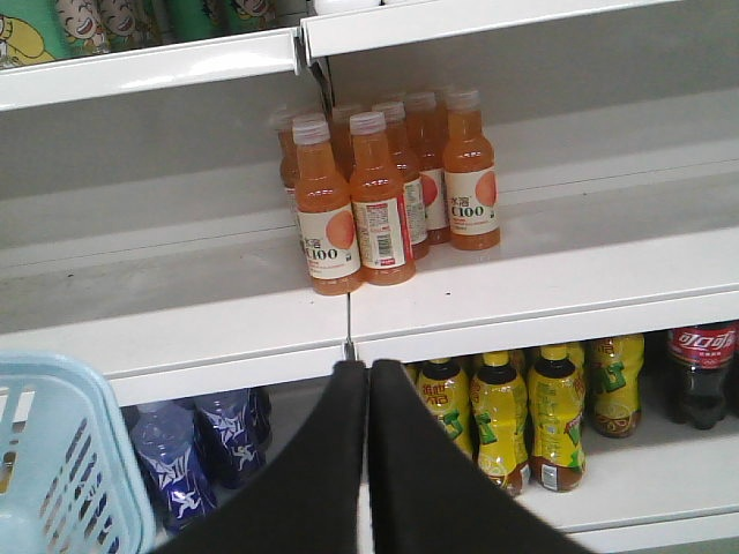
Operator: The basket seen at 73,493, left of the hand or right of it? Use a full sentence.
Robot: Horizontally, the basket seen at 73,493 is offset from the gripper to the left.
Operator: What depth would a depth sensor at the camera report for the basket seen at 73,493? Use a full sentence.
Robot: Judging by eye, the basket seen at 73,493 is 0.375 m from the camera.
